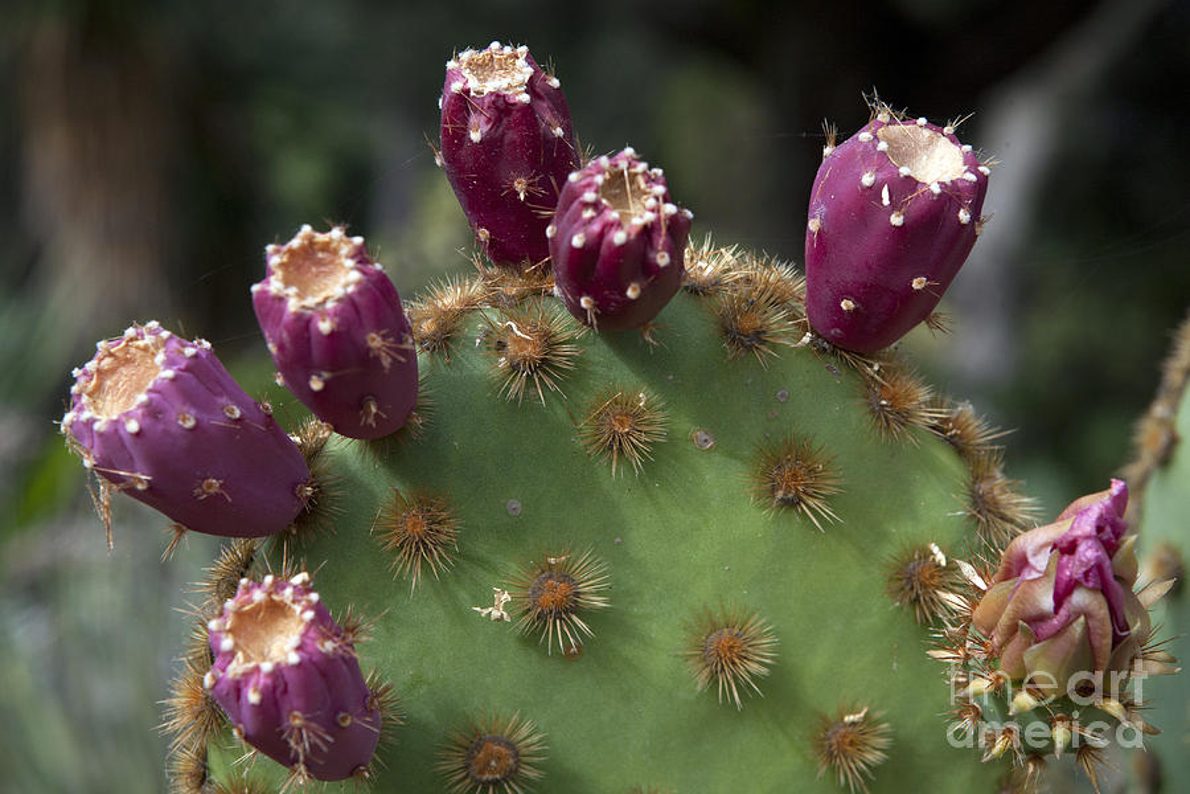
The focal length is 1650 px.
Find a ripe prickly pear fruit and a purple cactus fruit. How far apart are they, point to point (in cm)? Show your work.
Ripe prickly pear fruit: pixel (887, 228), depth ≈ 40.6 cm
Purple cactus fruit: pixel (184, 436), depth ≈ 38.0 cm
Gap across the image ≈ 17.4 cm
Depth gap = 40.6 − 38.0 = 2.6 cm
Distance = √(gap across the image² + depth gap²) = √(17.4² + 2.6²) = 17.6 cm
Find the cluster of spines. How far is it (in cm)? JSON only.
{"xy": [417, 533], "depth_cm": 41.5}
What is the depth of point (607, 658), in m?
0.418
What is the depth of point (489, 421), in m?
0.428
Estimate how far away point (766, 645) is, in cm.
42.1
